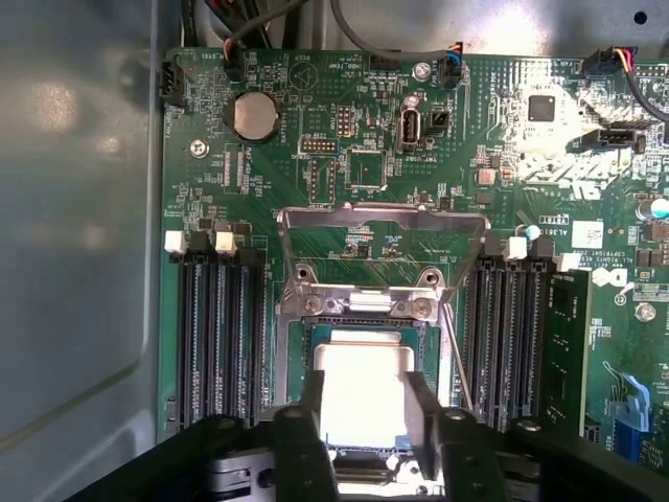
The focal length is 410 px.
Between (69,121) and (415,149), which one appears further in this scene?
(415,149)

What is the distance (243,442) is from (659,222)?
0.620 ft

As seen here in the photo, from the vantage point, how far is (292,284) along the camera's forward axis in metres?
0.178

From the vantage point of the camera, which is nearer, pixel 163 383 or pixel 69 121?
pixel 69 121

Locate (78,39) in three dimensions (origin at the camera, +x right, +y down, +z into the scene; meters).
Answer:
(-0.079, -0.067, 0.125)

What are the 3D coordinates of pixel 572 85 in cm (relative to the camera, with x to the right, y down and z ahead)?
(10.2, -7.3, 17.4)

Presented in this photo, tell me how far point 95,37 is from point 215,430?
0.423 feet

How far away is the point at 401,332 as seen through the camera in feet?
0.570

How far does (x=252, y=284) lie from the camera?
17.8 cm

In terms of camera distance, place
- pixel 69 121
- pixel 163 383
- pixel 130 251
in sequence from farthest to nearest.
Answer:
pixel 163 383 → pixel 130 251 → pixel 69 121

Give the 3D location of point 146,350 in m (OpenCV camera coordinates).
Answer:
(-0.081, 0.041, 0.177)

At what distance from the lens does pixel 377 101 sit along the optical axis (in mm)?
177

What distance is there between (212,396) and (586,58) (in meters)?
0.229

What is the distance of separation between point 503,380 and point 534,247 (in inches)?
2.34

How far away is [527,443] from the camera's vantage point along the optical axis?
95 mm

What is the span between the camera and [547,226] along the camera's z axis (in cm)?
17.7

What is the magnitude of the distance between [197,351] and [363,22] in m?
0.167

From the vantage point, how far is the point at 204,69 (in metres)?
0.178

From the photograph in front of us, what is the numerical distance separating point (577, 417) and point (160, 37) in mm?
226

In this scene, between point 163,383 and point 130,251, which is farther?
point 163,383

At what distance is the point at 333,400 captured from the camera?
173mm

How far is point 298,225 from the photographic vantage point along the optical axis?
0.587 ft

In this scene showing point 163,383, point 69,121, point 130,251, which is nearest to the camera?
point 69,121
